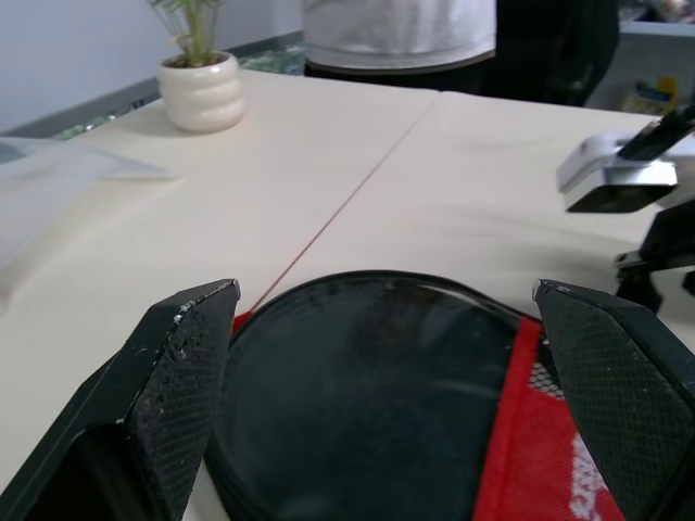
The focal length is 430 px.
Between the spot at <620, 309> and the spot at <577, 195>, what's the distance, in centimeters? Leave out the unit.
15.7
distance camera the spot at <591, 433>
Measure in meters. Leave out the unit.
0.079
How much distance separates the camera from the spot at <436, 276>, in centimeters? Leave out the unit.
28.3
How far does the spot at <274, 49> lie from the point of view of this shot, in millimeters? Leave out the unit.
1072
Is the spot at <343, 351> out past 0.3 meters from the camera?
No
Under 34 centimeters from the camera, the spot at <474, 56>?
No
